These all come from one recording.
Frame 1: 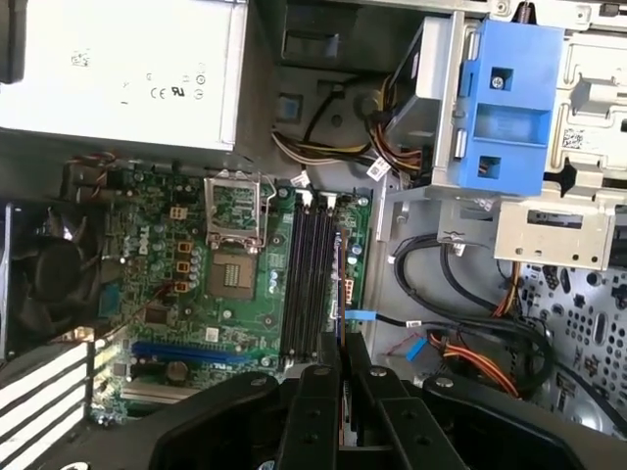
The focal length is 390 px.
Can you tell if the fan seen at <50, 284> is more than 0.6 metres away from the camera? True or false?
False.
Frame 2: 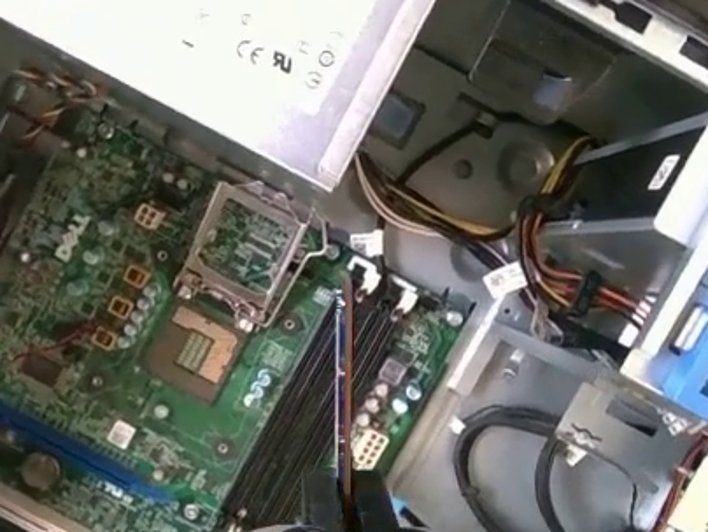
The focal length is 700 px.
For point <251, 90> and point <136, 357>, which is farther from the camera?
Point <136, 357>.
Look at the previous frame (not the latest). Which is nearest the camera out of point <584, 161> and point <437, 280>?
Point <584, 161>.
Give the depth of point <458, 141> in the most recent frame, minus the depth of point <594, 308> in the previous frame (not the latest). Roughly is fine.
0.11 metres.
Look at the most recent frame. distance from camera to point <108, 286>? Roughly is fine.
0.35 metres.
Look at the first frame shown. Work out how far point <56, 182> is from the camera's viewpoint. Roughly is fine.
0.28 metres.
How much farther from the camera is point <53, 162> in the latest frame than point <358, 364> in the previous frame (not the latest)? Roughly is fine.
0.22 metres.
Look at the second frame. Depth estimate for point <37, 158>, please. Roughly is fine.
0.29 metres.
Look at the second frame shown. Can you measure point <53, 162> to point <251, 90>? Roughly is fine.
0.18 metres.
